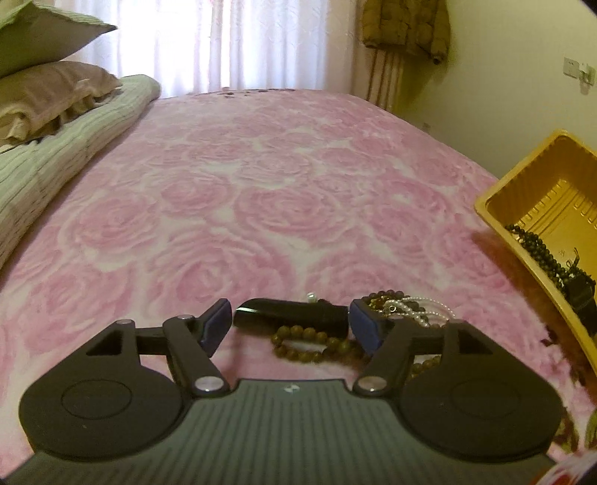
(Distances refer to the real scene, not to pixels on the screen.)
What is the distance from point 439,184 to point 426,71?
172.1cm

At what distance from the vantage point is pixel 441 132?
5.186 feet

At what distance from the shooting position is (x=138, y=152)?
46.3 centimetres

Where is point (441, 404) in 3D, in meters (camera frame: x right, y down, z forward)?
(0.034, 0.038, 0.047)

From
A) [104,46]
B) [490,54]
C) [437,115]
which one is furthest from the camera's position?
[437,115]

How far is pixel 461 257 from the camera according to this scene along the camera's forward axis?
0.829 feet

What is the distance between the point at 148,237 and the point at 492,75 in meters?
1.731

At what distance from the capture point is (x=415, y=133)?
2.118 feet

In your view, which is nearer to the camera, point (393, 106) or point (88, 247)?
point (88, 247)

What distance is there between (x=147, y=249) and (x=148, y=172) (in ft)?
0.670

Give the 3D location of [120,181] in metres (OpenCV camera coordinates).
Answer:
(-0.256, -0.081, 0.354)

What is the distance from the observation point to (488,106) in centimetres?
115.1

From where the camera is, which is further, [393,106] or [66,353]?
[393,106]

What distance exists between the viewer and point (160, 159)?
430 millimetres

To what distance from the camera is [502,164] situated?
3.775ft

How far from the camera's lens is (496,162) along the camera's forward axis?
1190 millimetres

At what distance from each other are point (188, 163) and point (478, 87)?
1.642 meters

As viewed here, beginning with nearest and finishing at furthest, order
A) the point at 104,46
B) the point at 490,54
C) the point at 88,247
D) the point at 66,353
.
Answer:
the point at 66,353, the point at 88,247, the point at 490,54, the point at 104,46

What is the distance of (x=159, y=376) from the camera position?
58mm

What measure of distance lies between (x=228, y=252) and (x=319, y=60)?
67.70 inches

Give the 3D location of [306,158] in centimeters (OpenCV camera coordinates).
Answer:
(2.4, -13.0, 45.6)

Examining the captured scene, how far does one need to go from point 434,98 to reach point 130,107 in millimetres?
1821

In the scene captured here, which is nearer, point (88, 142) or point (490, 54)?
point (88, 142)
